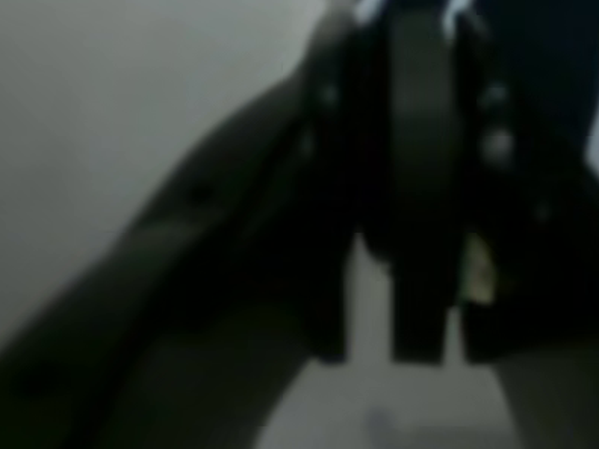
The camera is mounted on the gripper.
### Tell me how far into the scene pixel x=183, y=44 sits, measured from the camera.
a. 17.8 cm
b. 48.7 cm
c. 80.4 cm
d. 29.4 cm
a

### Give me the depth of pixel x=29, y=241.
a. 44.8 cm
b. 20.8 cm
c. 9.6 cm
d. 4.5 cm
b

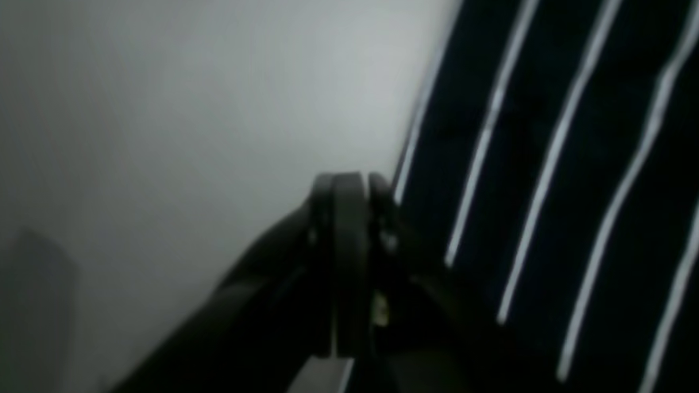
### Tell me how far into the scene pixel x=78, y=341 sits, measured from the camera.
a. 21.5 cm
b. 63.6 cm
c. 37.0 cm
a

### Give me the depth of pixel x=281, y=19.
a. 18.3 cm
b. 25.7 cm
a

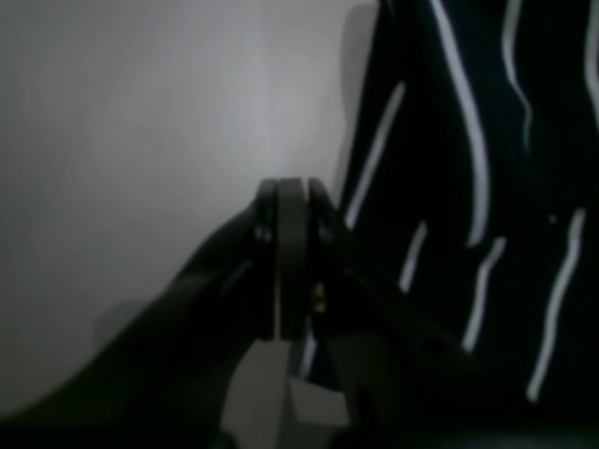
### Tell me how far into the scene pixel x=362, y=173 sits, measured from the camera.
a. 14.6 cm
b. 27.6 cm
a

### Give me the depth of pixel x=291, y=8.
a. 23.5 cm
b. 10.5 cm
c. 15.7 cm
c

